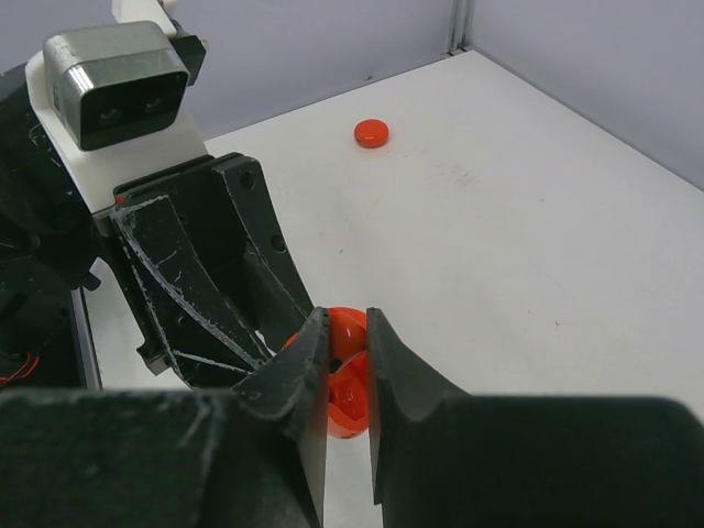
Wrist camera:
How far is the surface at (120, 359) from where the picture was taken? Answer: approximately 0.416 m
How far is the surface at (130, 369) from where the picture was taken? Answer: approximately 0.409 m
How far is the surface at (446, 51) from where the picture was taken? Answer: approximately 0.832 m
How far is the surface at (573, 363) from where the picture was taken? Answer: approximately 0.394 m
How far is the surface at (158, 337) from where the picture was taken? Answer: approximately 0.205 m
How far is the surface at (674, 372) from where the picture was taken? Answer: approximately 0.385 m
